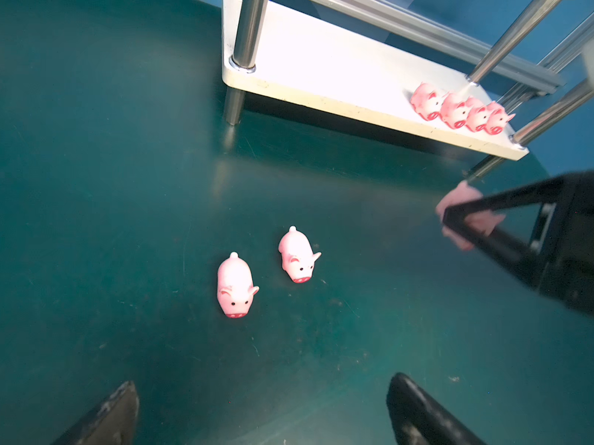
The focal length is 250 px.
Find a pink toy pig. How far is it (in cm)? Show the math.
Location: (299, 258)
Opposite edges: (281, 239), (312, 272)
Span in the image = √((312 − 281)² + (272 − 239)²) = 45 px
True span ≈ 4.2 cm
Distance from the camera = focal length × true span ÷ span in the image = 250 × 4.2 ÷ 45 = 23.3 cm
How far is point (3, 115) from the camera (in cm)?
23.5
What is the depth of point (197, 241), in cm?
23.6
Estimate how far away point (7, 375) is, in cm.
15.9
